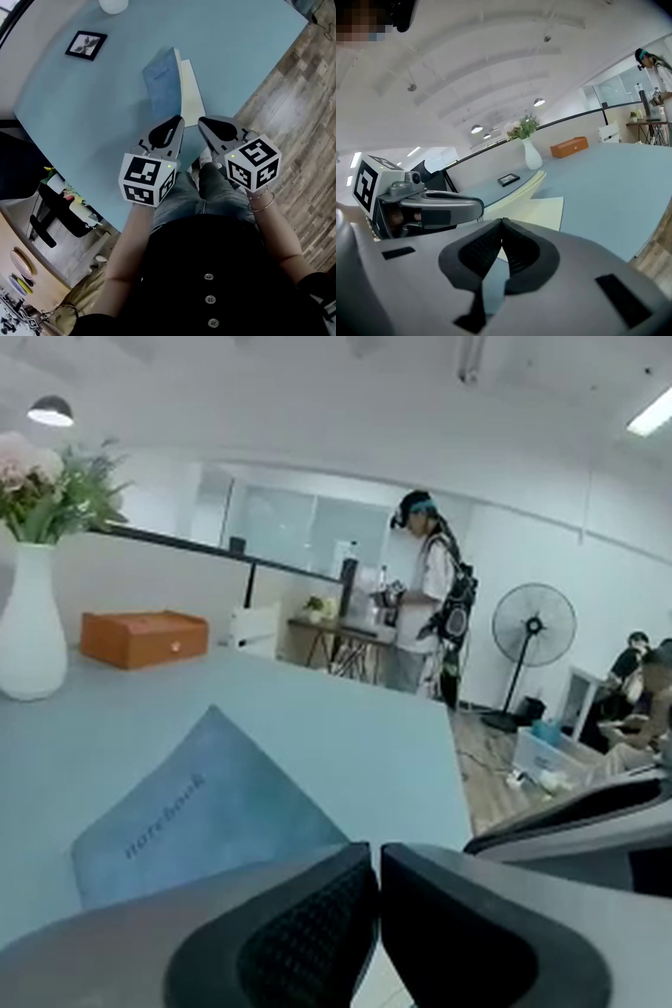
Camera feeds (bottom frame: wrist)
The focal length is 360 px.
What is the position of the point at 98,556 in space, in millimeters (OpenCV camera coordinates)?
(-528, -250, 702)

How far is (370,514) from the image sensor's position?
147.05 inches

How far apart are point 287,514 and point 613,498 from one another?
358.7cm

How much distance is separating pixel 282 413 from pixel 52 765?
4215 mm

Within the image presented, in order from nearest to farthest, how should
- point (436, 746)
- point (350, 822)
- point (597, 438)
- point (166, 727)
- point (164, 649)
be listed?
point (350, 822) → point (166, 727) → point (436, 746) → point (164, 649) → point (597, 438)

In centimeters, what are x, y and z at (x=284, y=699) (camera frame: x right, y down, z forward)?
(-9.4, 5.0, 65.4)

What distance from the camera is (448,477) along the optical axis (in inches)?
124.80

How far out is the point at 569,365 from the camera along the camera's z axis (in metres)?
2.192

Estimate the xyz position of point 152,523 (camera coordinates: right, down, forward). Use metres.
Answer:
(-2.265, -1.797, 3.991)

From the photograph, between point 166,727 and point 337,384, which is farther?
point 337,384

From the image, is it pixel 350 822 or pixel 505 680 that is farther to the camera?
pixel 505 680

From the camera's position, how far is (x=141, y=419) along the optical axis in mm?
3621

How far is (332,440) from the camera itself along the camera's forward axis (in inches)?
131.21

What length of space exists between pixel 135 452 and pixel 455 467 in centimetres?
385.0

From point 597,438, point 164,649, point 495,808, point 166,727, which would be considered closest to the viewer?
point 166,727

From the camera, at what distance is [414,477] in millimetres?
3238

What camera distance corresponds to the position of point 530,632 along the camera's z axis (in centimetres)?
307.9

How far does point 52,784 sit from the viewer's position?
277 millimetres

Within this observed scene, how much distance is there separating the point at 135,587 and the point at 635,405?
166.32 inches

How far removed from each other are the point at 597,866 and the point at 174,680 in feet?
2.131

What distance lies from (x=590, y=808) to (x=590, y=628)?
3910 mm

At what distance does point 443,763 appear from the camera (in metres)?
0.510
